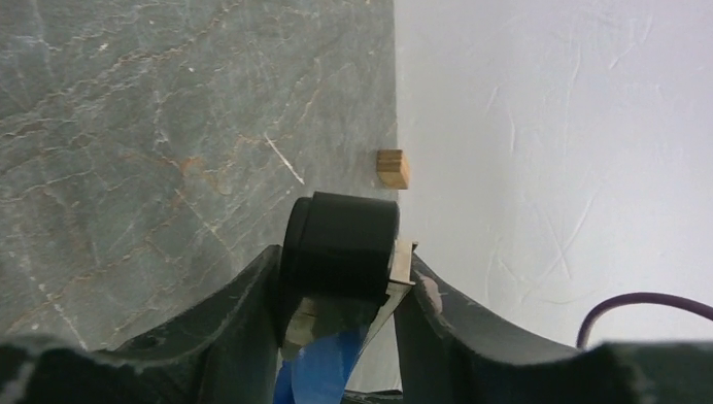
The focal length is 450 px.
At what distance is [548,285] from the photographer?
26.91 inches

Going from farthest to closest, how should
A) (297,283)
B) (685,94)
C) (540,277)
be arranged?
(540,277)
(685,94)
(297,283)

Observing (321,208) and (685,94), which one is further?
(685,94)

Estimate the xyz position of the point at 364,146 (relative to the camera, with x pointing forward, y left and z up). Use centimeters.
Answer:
(49.3, -0.8, 6.1)

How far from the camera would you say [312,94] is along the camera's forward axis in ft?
1.144

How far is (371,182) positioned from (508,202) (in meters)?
0.257

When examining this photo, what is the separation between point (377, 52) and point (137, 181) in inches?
16.17

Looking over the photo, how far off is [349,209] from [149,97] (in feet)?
0.366

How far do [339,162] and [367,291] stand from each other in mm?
302

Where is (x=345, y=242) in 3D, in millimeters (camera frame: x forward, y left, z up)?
(117, 3, -11)

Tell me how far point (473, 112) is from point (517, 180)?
0.119 m

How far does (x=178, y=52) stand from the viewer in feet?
0.647

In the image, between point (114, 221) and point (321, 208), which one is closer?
point (321, 208)

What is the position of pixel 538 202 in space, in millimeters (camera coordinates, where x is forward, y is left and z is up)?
(658, -266, -1)

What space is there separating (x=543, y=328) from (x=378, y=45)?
496 millimetres

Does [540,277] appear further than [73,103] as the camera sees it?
Yes

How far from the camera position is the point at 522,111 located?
24.98 inches

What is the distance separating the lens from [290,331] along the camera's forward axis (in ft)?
0.447

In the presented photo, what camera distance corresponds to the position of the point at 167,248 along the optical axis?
0.638 ft

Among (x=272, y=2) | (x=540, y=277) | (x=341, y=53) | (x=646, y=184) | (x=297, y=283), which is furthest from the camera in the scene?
(x=540, y=277)

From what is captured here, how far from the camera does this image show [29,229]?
0.441 feet

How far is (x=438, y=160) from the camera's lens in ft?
2.245

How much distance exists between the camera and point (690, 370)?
1.33 inches
